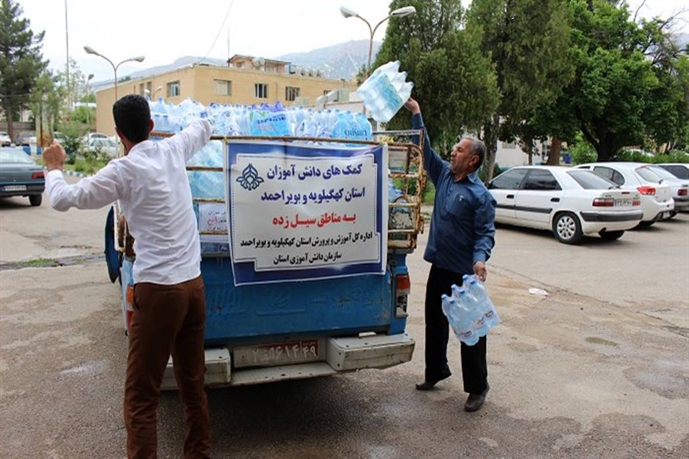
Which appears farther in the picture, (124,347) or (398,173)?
(124,347)

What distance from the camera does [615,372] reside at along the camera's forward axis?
16.2ft

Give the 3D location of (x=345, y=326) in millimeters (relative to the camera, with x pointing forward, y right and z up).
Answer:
(3619, 5, -606)

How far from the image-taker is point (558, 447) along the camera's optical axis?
11.9 ft

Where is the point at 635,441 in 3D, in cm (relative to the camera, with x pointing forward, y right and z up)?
(371, 187, -136)

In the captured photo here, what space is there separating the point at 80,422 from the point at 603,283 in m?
7.19

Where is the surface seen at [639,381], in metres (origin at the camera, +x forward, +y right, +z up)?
(4.73, 2.43, -1.25)

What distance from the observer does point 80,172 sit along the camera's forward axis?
2602 centimetres

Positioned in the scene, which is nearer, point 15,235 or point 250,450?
point 250,450

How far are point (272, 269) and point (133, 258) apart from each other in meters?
0.78

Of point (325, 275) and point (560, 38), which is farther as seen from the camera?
point (560, 38)

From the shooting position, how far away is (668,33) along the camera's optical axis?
24484 millimetres

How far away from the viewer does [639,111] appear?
22953mm

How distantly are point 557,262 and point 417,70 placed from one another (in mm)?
10339

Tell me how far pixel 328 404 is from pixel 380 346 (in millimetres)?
841

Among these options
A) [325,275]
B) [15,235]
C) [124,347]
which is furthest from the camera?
[15,235]

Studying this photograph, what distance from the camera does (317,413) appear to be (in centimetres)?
395

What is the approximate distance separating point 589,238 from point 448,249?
9518 millimetres

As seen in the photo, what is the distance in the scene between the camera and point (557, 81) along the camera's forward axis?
70.6 ft

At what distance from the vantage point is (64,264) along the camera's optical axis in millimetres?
8320

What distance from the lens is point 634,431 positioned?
12.7ft

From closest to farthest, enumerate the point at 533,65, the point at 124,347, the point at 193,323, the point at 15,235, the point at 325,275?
the point at 193,323, the point at 325,275, the point at 124,347, the point at 15,235, the point at 533,65

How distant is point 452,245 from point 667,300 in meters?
4.95
